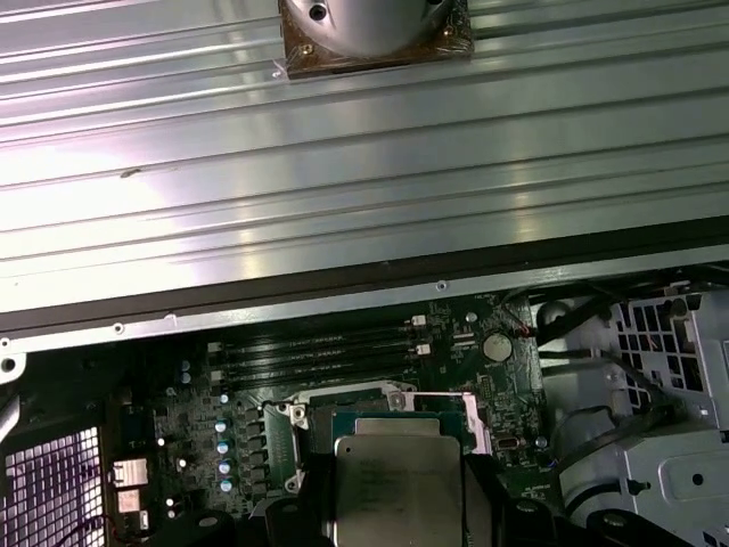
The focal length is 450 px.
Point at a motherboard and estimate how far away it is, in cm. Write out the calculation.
Pixel: (252, 403)
Edge pixels: (154, 415), (544, 396)
Size in the image = √((544 − 154)² + (415 − 396)²) = 390 px
Real size ≈ 28.6 cm
Depth = focal length × real size ÷ size in the image = 450 × 28.6 ÷ 390 = 33.0 cm
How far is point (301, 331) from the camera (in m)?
0.33
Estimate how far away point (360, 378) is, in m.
0.33
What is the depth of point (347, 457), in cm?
14.4
